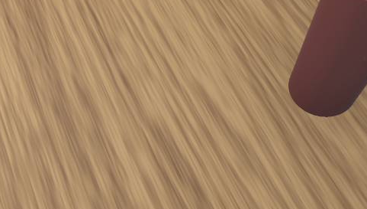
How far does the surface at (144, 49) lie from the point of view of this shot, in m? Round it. 0.25 m
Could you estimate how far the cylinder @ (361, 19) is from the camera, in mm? 156 mm
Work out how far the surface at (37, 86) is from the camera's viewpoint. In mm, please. 237 mm
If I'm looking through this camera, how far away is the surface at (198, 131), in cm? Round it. 22 cm
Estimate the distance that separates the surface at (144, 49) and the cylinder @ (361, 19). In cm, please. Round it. 12 cm
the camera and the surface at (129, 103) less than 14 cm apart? no
